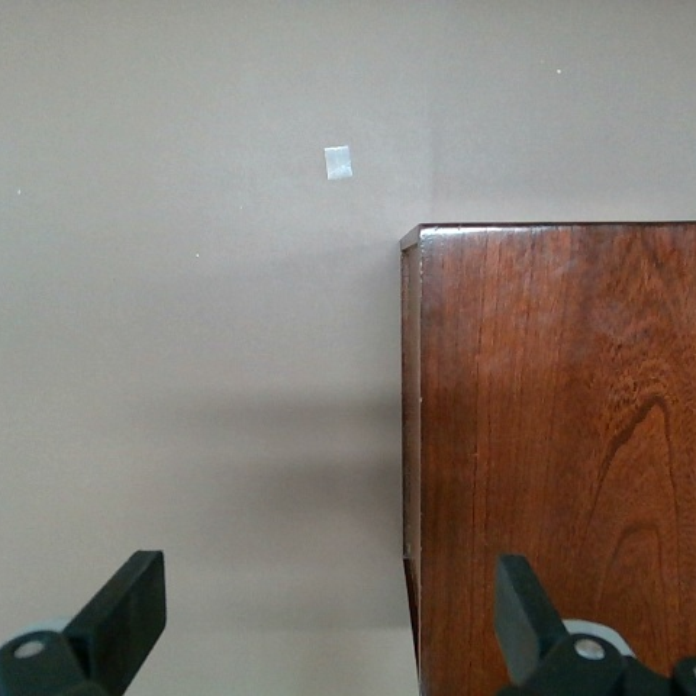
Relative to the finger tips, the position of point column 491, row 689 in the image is lower.
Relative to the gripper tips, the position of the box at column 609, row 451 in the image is higher.
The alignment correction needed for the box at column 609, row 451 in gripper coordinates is 17 cm right and 2 cm down.
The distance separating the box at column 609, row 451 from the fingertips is 27 cm.
